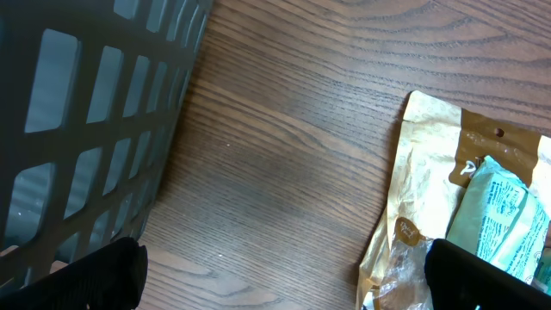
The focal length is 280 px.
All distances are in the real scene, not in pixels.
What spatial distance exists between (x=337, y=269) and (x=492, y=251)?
121mm

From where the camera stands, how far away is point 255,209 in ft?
0.83

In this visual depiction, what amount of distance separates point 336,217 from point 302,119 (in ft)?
0.30

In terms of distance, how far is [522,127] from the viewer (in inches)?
8.97

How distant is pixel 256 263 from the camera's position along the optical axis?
0.26 meters

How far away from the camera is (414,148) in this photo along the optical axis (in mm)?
216

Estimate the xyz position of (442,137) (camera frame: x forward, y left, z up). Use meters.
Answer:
(0.214, -0.128, 0.014)

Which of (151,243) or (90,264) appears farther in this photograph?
(151,243)

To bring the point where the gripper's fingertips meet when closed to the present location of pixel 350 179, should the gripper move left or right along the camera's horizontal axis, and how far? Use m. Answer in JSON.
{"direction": "right", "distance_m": 0.065}

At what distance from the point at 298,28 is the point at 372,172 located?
0.13 metres

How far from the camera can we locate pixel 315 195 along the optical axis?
24.7cm

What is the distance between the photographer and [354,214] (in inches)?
9.80

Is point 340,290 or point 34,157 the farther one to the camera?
point 340,290

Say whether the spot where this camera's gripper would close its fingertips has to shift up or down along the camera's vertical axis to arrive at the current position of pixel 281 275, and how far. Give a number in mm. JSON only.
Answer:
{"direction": "down", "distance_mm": 79}

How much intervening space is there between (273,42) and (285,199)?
13.3cm

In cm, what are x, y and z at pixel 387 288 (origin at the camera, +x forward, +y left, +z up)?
(23.6, -9.5, -11.2)

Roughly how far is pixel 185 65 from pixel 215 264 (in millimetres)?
180

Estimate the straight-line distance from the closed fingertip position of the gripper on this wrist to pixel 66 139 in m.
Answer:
0.08

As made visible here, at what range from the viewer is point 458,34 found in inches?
8.58

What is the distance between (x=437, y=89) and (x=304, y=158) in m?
0.12

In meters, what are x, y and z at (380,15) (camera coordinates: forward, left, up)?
(0.218, -0.082, 0.111)

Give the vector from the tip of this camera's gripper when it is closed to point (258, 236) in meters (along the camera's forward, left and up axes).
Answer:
(0.162, 0.015, -0.040)

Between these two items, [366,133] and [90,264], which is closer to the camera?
[90,264]

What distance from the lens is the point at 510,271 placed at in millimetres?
195

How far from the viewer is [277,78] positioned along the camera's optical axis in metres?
0.23
